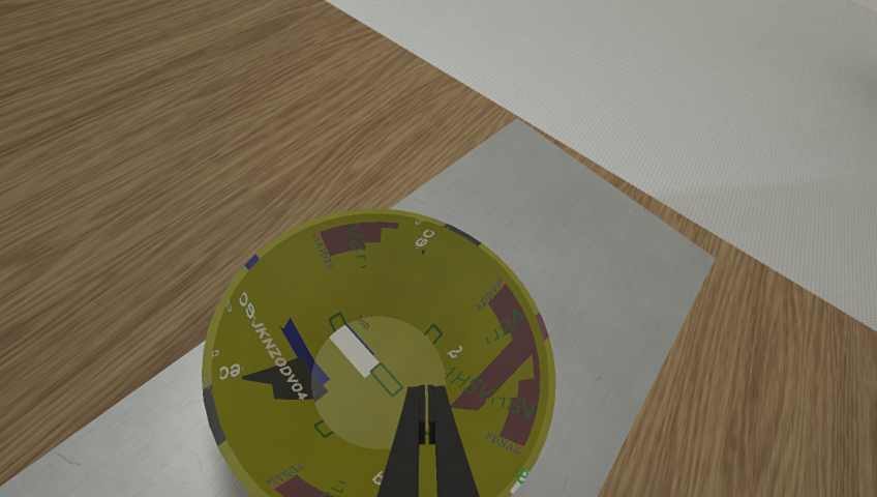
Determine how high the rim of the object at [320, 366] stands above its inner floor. About 4.7 cm
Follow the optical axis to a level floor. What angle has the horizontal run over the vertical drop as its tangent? About 38°
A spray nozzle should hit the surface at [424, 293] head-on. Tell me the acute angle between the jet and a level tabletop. About 42°
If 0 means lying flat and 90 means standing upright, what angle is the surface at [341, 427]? About 0°
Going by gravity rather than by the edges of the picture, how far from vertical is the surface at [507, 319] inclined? About 40°
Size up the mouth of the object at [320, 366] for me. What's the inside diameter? About 15.6 cm
